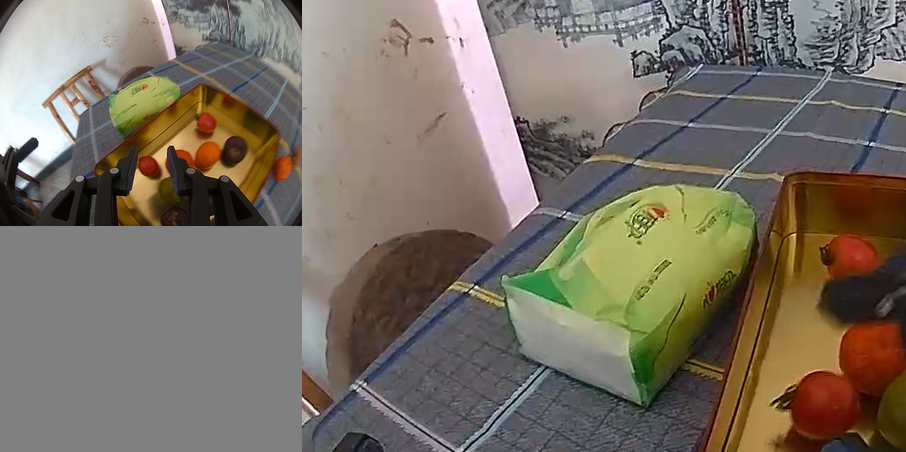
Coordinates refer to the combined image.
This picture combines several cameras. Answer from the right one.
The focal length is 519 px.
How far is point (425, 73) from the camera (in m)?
0.926
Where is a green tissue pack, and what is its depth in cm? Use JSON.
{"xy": [635, 289], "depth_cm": 24.8}
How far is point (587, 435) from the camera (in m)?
0.251
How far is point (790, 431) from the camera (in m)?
0.224
